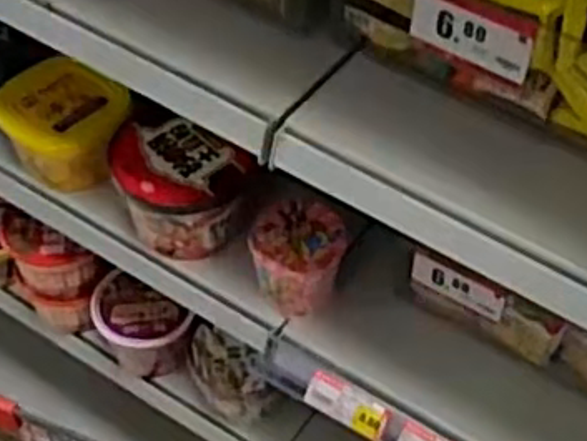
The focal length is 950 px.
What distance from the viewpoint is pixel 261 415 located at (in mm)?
1205

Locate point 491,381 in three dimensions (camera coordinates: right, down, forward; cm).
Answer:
(20.3, 16.6, 96.2)

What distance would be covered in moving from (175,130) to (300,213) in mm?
159

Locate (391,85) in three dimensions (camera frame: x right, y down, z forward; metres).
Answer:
(0.082, -0.112, 0.791)

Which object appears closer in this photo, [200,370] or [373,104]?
[373,104]

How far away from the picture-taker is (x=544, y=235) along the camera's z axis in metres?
0.741

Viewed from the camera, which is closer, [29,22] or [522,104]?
[522,104]

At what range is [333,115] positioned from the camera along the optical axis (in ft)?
2.533

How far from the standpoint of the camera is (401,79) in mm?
792

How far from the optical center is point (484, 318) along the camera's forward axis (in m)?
0.958

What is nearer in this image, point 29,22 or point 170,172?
point 29,22

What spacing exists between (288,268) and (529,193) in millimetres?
262

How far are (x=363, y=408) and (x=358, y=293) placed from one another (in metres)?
0.122

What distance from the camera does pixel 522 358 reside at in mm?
952

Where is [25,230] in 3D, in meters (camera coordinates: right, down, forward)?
(-0.333, 0.013, 1.213)

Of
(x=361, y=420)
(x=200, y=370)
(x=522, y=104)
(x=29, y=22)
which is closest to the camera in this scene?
(x=522, y=104)

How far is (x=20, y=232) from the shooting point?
1215mm

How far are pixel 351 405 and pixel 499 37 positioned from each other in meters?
0.417

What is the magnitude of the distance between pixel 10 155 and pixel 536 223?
0.641 metres

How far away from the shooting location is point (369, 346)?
98.4cm

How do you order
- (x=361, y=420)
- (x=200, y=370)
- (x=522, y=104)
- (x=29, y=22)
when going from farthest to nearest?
1. (x=200, y=370)
2. (x=361, y=420)
3. (x=29, y=22)
4. (x=522, y=104)

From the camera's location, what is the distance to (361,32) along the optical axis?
793 millimetres

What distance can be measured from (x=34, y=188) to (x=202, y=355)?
0.936 ft
